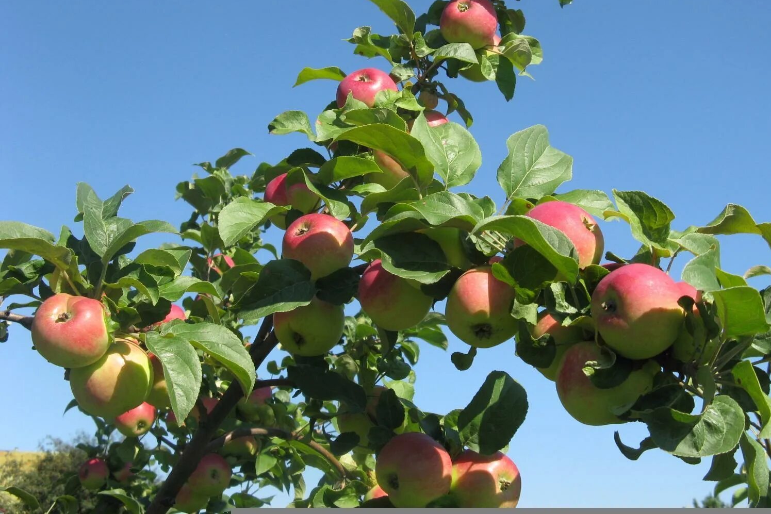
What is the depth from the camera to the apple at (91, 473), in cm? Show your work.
Edge pixels: (93, 458), (93, 490)
Real span parallel to the image plane ~ 16.6 cm
Apparent span = 490 - 458 = 32 px
Focal length ~ 720 px
Depth = focal length * real span / apparent span = 720 * 16.6 / 32 = 373.5 cm
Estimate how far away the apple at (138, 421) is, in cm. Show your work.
Edge pixels: (117, 429), (156, 408)
Real span parallel to the image plane ~ 16.7 cm
Apparent span = sqrt((156 - 117)**2 + (429 - 408)**2) = 44 px
Depth = focal length * real span / apparent span = 720 * 16.7 / 44 = 273.3 cm
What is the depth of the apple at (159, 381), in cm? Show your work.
Edge pixels: (149, 353), (160, 409)
Real span parallel to the image plane ~ 17.2 cm
Apparent span = sqrt((160 - 149)**2 + (409 - 353)**2) = 57 px
Depth = focal length * real span / apparent span = 720 * 17.2 / 57 = 217.3 cm
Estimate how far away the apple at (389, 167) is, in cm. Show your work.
Edge pixels: (373, 157), (409, 175)
Real span parallel to the image plane ~ 12.3 cm
Apparent span = sqrt((409 - 373)**2 + (175 - 157)**2) = 40 px
Depth = focal length * real span / apparent span = 720 * 12.3 / 40 = 221.4 cm
